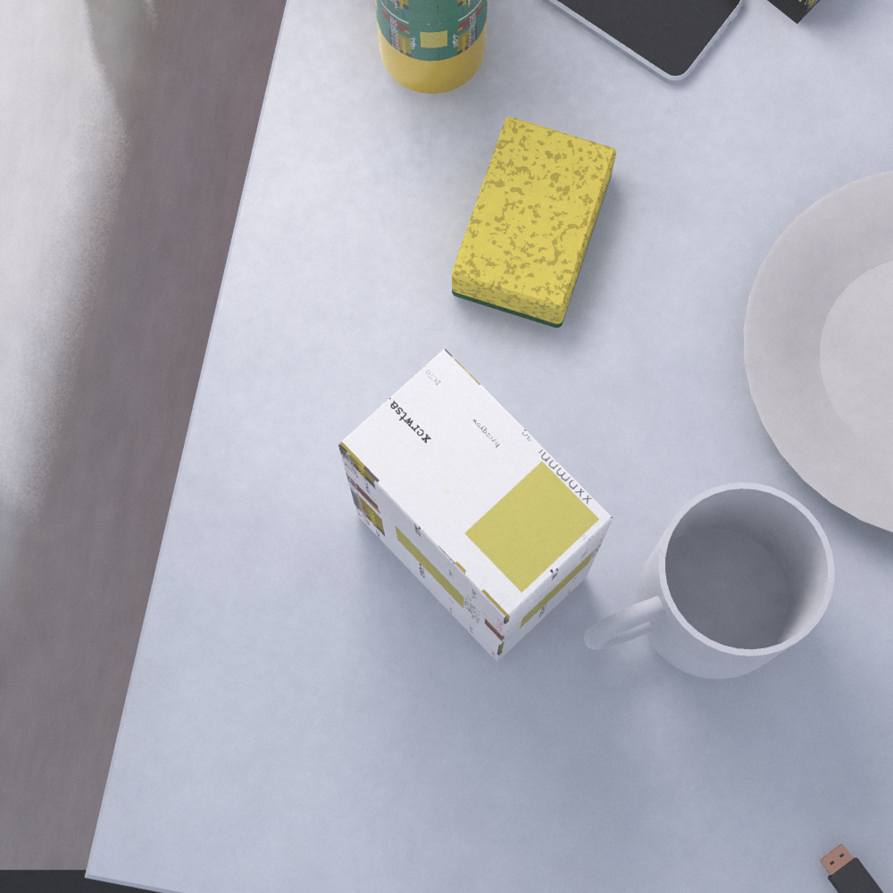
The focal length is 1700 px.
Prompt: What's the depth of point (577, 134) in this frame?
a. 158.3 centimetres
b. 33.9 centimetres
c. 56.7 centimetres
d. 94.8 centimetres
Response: d.

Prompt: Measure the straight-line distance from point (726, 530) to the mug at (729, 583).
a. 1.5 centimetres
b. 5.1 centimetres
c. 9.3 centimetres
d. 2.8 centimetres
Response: d.

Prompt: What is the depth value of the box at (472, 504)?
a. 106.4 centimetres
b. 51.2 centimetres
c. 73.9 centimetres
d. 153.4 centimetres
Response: c.

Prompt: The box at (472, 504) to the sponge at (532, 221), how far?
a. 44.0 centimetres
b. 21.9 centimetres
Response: b.

